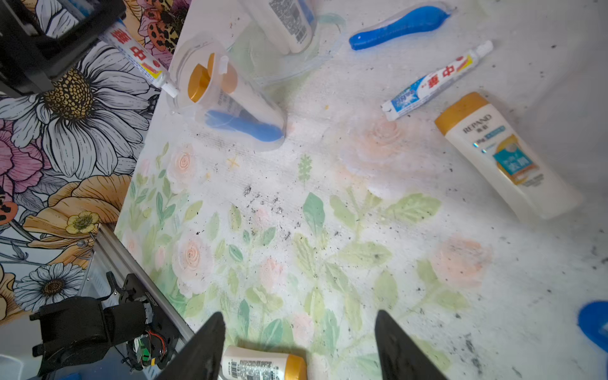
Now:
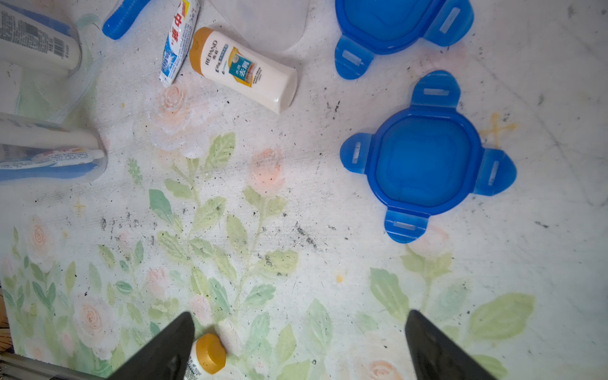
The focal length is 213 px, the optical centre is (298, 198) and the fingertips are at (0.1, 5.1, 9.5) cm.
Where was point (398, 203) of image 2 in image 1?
out of view
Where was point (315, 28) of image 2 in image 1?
out of view
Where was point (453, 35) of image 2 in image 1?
out of view
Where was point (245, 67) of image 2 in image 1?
[522, 164]
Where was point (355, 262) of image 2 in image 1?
out of view
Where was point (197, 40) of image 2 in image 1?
[466, 103]
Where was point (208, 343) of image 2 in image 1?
[300, 367]
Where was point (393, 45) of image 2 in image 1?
out of view
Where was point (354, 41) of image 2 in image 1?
out of view
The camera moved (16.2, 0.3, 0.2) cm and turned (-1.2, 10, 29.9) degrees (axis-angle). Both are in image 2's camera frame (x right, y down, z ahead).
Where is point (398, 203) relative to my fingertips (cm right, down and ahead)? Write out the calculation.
Match in image 1: out of view, so can't triangulate
Depth by eye: about 18.9 cm
Right of the camera = (x - centre x) * depth / focal length = (398 - 298) * 18.9 / 213 = 8.9 cm
Down from the camera = (y - centre y) * depth / focal length = (203 - 198) * 18.9 / 213 = 0.4 cm
Offset = (right, down, depth) - fingertips = (8.9, 0.4, 18.9) - (0.1, 5.1, 9.5) = (8.8, -4.7, 9.4) cm
If I closed now, would that point be between the fingertips? no
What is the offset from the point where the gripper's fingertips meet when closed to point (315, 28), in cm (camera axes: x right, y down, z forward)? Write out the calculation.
Match in image 1: out of view, so can't triangulate
Depth by eye: about 20.3 cm
Right of the camera: about 1.7 cm
Down from the camera: about -15.2 cm
Offset = (right, down, depth) - fingertips = (1.7, -15.2, 20.3) - (0.1, 5.1, 9.5) = (1.6, -20.3, 10.8) cm
If I closed now, would that point be between the fingertips? no
